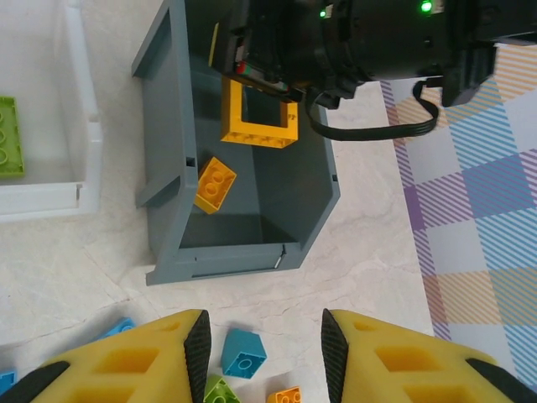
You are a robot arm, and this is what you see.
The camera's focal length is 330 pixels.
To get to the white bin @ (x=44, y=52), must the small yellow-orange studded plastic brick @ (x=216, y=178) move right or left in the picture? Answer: left
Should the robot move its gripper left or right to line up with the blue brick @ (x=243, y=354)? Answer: left
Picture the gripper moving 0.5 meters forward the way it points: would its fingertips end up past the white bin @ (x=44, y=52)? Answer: yes
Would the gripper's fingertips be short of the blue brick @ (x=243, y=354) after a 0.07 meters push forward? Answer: yes
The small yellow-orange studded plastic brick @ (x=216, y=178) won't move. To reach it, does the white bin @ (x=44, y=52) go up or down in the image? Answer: down
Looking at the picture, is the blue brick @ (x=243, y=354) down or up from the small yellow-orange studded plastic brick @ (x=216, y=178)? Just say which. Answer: down
